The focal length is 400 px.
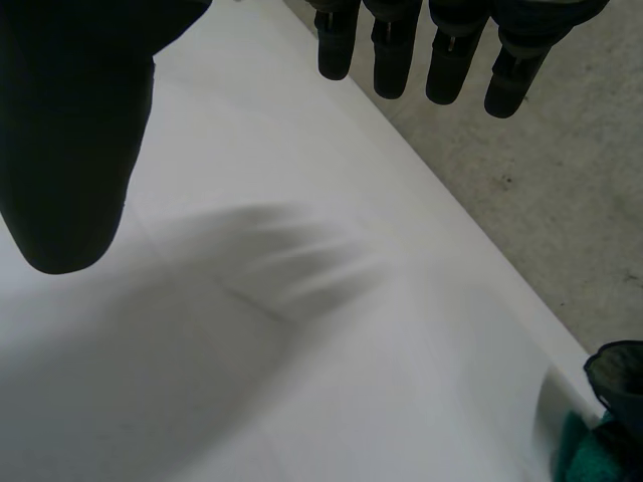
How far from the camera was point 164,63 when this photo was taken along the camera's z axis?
0.291 metres

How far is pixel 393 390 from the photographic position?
22.2cm

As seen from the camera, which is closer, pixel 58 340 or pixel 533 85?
pixel 58 340

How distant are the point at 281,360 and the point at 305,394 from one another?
0.73 inches

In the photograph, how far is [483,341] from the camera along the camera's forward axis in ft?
1.119

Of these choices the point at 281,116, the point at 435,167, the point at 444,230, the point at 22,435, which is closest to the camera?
the point at 22,435

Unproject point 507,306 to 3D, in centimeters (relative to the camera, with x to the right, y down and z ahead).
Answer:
(21.6, 7.9, 44.8)

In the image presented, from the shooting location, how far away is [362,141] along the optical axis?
487 millimetres

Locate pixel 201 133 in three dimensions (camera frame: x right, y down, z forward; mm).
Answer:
(-78, -70, 265)

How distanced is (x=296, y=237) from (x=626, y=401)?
233 millimetres

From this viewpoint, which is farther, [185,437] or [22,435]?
[185,437]

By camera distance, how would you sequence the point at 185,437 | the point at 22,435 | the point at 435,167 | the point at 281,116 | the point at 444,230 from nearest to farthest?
the point at 22,435 < the point at 185,437 < the point at 281,116 < the point at 444,230 < the point at 435,167

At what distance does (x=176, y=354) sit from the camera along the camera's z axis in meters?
0.154

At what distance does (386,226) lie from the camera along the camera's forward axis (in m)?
0.363

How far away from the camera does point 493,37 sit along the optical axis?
574 mm

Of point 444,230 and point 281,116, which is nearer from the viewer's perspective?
point 281,116

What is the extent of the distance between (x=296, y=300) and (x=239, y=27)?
0.380m

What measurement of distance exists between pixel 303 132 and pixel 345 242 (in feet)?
0.460

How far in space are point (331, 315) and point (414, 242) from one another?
0.592ft

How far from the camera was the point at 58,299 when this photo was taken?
140 mm

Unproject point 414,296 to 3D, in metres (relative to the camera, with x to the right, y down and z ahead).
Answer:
(0.075, 0.046, 0.310)

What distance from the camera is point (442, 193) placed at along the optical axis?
23.36 inches

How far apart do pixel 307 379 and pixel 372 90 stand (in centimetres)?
60.6
